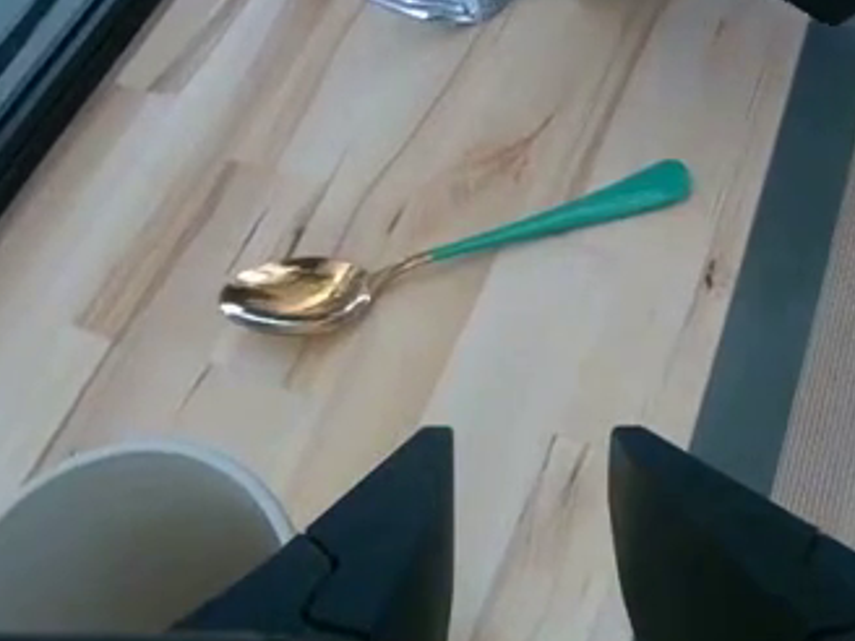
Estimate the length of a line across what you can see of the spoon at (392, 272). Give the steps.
True size ≈ 17.3 cm
Edges: (224, 316), (686, 197)
Size in pixels = √((686 − 224)² + (316 − 197)²) = 477 px
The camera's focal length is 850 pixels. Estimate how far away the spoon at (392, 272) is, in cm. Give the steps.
Distance = focal length × true size ÷ size in pixels = 850 × 17.3 ÷ 477 = 30.8 cm
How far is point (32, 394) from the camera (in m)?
0.325
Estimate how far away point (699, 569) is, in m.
0.076
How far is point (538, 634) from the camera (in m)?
0.242
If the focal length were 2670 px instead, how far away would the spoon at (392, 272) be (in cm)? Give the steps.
Distance = focal length × true size ÷ size in pixels = 2670 × 17.3 ÷ 477 = 96.8 cm
